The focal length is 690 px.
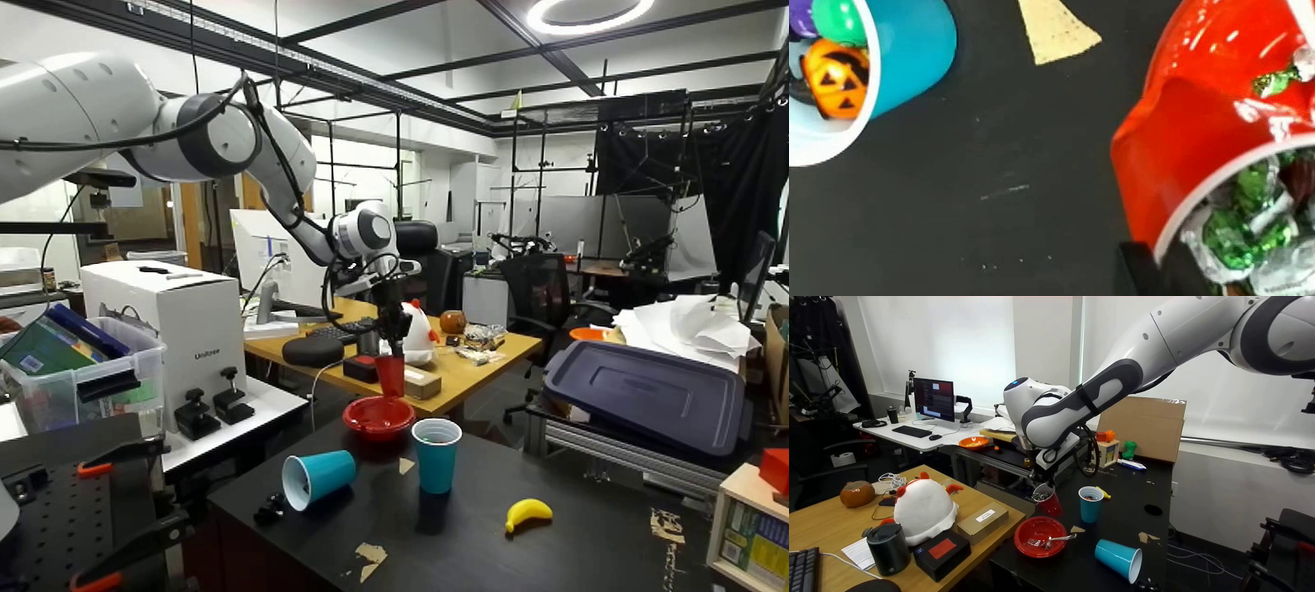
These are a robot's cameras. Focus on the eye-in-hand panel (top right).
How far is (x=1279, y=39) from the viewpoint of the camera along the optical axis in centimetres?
33.6

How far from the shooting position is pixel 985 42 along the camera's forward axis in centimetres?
40.0

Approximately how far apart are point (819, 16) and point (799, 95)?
0.157 feet

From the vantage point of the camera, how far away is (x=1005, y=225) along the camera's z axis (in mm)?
425

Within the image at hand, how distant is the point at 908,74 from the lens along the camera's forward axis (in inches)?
13.28

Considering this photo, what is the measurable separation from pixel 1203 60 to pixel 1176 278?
0.661 ft

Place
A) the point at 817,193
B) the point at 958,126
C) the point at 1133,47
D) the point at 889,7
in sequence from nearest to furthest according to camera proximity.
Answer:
the point at 889,7 → the point at 1133,47 → the point at 958,126 → the point at 817,193

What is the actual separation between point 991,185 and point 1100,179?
6.8 cm

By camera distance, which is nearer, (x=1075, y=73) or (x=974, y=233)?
(x=1075, y=73)

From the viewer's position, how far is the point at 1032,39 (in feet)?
1.284

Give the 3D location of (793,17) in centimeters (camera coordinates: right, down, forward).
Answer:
(-12.2, -6.1, 32.8)

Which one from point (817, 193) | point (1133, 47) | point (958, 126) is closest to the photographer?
point (1133, 47)

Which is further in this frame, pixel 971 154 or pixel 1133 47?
pixel 971 154

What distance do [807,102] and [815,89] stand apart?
1.5 centimetres

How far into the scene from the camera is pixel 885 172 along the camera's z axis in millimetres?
440

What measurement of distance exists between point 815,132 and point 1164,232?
0.221m

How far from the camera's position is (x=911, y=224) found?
1.458 ft

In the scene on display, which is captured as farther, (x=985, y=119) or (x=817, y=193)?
(x=817, y=193)

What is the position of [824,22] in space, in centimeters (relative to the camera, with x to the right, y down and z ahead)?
(-10.2, -5.6, 31.3)

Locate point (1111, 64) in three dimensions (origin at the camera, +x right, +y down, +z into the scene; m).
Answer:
(0.032, -0.045, 0.383)

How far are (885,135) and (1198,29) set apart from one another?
0.211 meters

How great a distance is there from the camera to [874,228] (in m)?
0.453

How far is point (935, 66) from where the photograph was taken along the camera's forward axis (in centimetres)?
37.6
